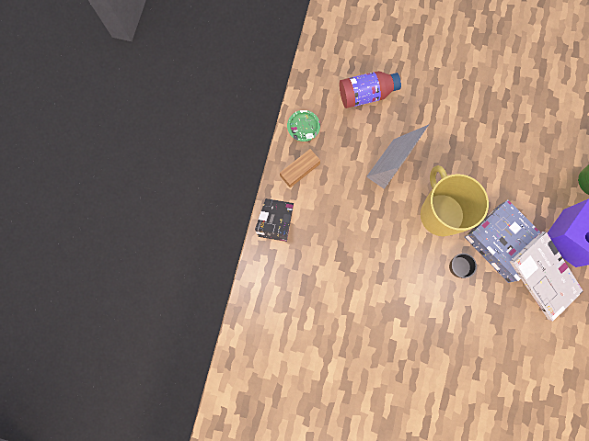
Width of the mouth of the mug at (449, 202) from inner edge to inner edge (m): 0.08 m
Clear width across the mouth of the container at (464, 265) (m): 0.04 m
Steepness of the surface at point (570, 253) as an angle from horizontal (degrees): 90°
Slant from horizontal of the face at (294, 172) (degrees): 1°
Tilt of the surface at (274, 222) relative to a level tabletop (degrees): 46°
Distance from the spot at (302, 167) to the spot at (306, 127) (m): 0.08 m
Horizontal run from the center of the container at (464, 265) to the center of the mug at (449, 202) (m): 0.09 m
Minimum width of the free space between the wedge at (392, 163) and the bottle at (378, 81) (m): 0.07 m
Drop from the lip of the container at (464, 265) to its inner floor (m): 0.02 m
